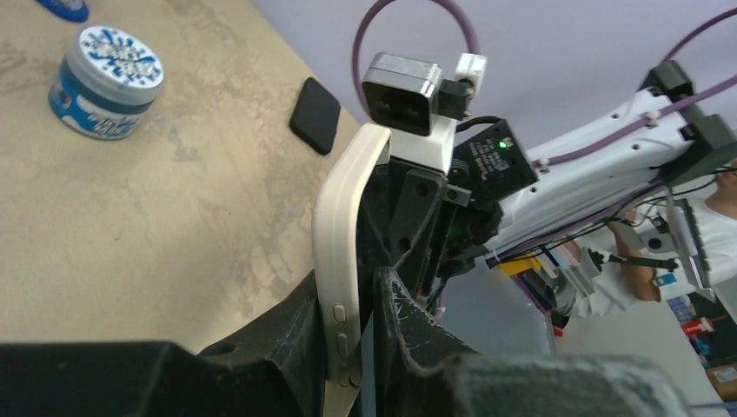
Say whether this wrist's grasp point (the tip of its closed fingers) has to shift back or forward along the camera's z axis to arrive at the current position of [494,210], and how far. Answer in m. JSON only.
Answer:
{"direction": "forward", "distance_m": 0.181}

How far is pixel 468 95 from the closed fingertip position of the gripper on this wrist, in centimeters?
12.5

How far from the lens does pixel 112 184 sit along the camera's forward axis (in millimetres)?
308

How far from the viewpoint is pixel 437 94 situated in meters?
0.207

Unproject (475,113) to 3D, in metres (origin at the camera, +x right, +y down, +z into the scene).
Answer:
(0.185, -0.179, 0.678)

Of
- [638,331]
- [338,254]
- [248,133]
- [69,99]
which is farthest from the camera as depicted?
[638,331]

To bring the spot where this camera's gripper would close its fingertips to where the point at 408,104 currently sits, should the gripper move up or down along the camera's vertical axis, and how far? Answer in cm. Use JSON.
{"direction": "up", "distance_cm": 8.5}

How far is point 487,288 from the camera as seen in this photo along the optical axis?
763mm

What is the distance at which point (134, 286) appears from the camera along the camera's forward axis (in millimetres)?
285

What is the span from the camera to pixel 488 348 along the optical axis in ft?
2.116

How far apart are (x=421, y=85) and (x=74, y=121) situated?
0.286 metres

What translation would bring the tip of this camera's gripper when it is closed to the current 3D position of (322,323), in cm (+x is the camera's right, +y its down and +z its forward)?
(-0.7, 0.7, -4.2)

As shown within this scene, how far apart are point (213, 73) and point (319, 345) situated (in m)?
0.456

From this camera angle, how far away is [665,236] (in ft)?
2.451

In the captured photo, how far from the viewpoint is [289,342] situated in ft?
0.250

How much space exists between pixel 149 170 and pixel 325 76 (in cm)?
42.9

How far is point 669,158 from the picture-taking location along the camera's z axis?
34.1 centimetres

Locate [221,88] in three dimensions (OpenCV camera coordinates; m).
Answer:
(-0.190, -0.154, 0.463)

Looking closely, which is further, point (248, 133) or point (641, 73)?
point (641, 73)

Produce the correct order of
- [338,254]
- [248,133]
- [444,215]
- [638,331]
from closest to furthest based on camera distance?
1. [338,254]
2. [444,215]
3. [248,133]
4. [638,331]

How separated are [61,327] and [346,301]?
0.246m

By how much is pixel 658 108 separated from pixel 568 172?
0.093m

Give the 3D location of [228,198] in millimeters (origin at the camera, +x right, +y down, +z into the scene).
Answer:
(-153, -14, 392)

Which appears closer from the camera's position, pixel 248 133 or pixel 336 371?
pixel 336 371

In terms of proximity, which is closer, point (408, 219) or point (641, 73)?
point (408, 219)

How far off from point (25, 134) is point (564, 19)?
66.7cm

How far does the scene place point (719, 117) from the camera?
1.028 ft
